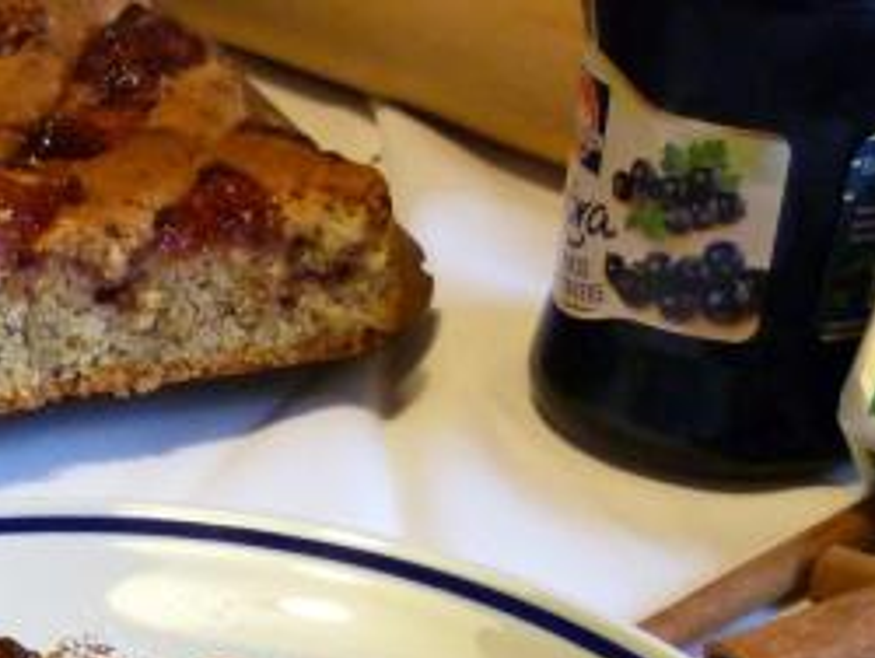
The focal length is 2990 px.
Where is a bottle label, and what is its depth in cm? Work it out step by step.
Position in the image: (666, 215)
Edge pixels: (589, 54), (726, 337)
Size in the image = √((726 - 589)² + (337 - 54)²) = 314 px
True size ≈ 4.5 cm
Depth = focal length × true size / size in the image = 2990 × 4.5 / 314 = 42.9 cm
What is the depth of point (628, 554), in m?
0.44
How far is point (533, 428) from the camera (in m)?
0.47
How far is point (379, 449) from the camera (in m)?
0.46
